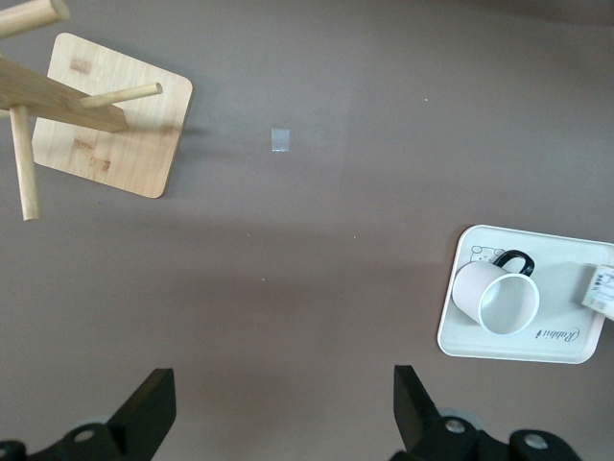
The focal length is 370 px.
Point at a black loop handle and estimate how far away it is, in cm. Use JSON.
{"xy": [528, 269], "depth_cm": 52.4}
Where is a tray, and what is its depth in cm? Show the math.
Pixel: (563, 333)
Opposite edges: (516, 359), (535, 233)
Size in the image = √((535 - 516)² + (359 - 233)²) = 127 px
Physical size ≈ 22.1 cm
Distance from the camera = focal length × physical size / size in the image = 370 × 22.1 / 127 = 64.4 cm
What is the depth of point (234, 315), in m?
0.540
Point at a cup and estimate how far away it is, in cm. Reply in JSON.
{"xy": [500, 298], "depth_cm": 59.6}
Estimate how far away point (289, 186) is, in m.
0.519
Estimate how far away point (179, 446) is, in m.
0.564
